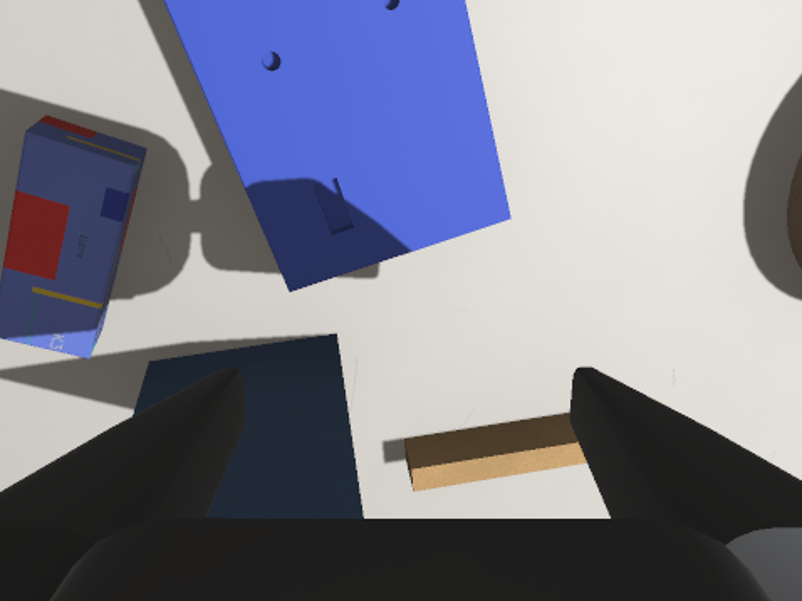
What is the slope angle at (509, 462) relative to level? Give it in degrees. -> Approx. 2°.
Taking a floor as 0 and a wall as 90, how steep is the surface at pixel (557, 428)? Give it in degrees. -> Approx. 90°.
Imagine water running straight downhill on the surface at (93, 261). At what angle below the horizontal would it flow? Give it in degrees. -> Approx. 0°.
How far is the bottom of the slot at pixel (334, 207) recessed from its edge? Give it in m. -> Approx. 0.003 metres.
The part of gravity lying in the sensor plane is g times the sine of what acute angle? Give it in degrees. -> Approx. 30°.
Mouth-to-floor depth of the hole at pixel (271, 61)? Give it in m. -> Approx. 0.004 metres.
